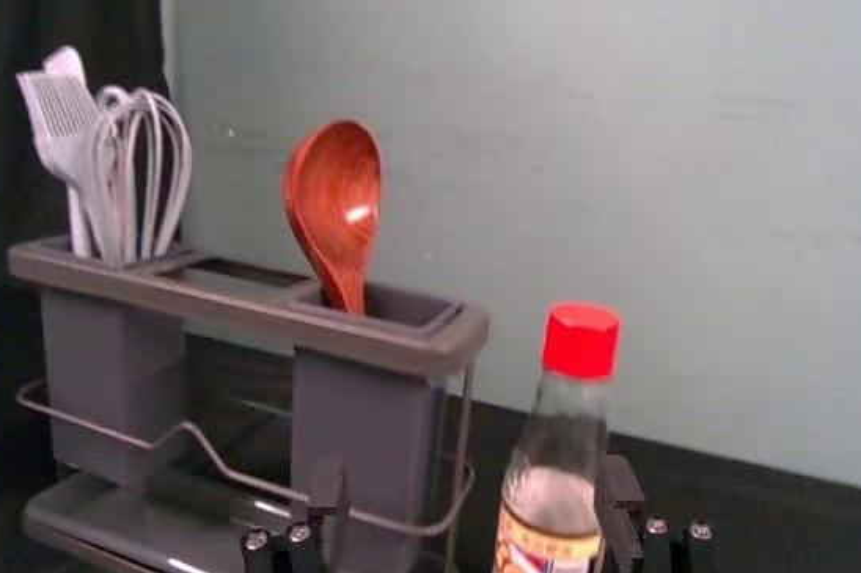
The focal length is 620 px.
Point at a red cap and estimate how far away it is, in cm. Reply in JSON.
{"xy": [582, 328], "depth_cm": 23.5}
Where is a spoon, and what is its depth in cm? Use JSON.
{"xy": [333, 170], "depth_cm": 28.3}
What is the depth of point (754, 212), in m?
0.716
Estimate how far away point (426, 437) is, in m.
0.252
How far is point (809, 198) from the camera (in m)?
0.694
